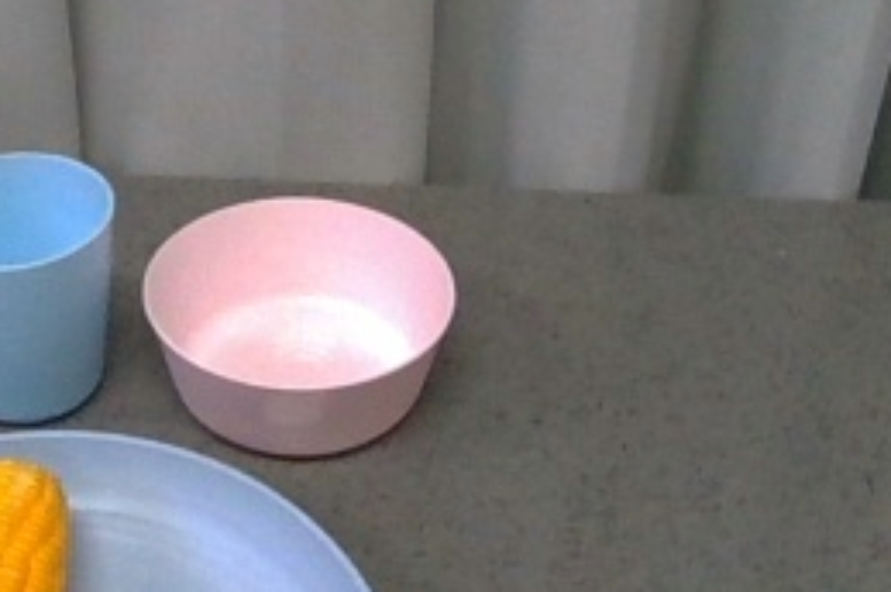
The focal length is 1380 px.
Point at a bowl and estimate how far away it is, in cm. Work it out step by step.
Position in the image: (297, 308)
Edge pixels: (156, 326), (445, 326)
Span in pixels = 445 - 156 = 289 px
True span ≈ 11.4 cm
Depth = focal length * true span / span in pixels = 1380 * 11.4 / 289 = 54.4 cm
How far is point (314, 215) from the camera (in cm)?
57.8
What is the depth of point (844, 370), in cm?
55.3
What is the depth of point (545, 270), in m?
0.617
